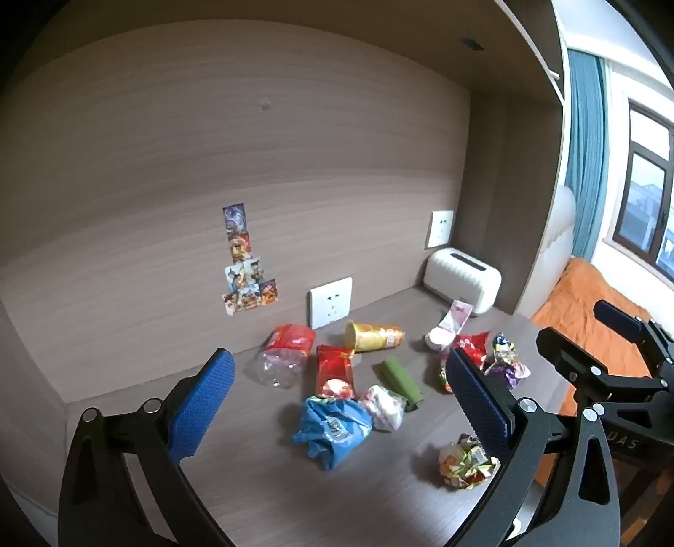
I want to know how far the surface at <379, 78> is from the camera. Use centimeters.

Close to 30.2 cm.

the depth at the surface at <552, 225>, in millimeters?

709 mm from the camera.

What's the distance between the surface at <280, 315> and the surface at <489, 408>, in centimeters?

It comes to 37.6 cm.

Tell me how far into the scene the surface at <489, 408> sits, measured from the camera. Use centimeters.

Roughly 6.8 cm from the viewpoint.

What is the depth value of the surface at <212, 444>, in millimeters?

Somewhere near 253 mm.

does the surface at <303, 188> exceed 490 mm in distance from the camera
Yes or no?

No

